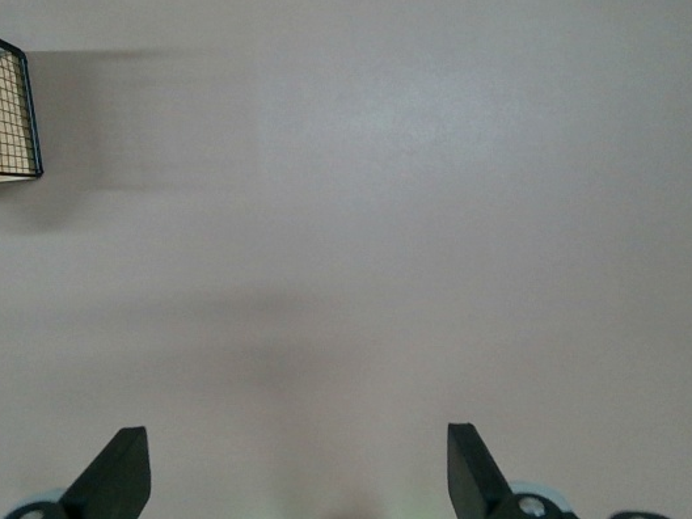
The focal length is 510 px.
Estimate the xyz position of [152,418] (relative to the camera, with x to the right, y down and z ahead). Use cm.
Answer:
(-26.3, 21.6, 68.4)

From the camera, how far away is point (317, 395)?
0.685 m

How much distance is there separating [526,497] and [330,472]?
25.24 inches

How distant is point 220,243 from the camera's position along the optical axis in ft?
2.143

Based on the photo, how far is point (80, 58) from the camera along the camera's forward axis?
616 mm

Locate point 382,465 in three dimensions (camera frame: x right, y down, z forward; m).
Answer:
(0.049, 0.283, 0.701)

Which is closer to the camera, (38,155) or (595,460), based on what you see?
(38,155)

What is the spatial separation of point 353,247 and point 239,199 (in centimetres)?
15.8

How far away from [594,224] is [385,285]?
0.281 m

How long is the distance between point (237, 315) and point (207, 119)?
254 mm

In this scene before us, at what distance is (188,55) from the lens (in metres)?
0.620

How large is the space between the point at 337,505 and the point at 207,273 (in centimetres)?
36.8

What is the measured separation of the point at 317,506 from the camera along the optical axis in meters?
0.707

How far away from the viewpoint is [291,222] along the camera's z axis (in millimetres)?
652

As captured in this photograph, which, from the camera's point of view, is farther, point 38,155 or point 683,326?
point 683,326

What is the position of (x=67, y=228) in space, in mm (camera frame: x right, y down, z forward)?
(-362, -40, 645)

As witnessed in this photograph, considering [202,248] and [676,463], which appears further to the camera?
[676,463]

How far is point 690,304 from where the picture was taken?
0.680 meters

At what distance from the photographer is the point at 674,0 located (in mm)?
626

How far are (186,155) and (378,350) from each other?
13.97 inches

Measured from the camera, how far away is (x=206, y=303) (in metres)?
0.663
